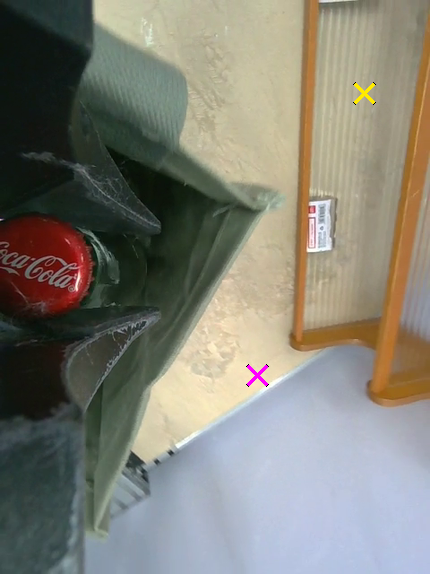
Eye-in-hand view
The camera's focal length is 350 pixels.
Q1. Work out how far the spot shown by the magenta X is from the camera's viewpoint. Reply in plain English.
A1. About 56 centimeters.

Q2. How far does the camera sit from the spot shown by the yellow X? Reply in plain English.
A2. Roughly 42 centimeters.

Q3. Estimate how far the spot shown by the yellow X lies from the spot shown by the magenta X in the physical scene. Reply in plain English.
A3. My estimate is 42 centimeters.

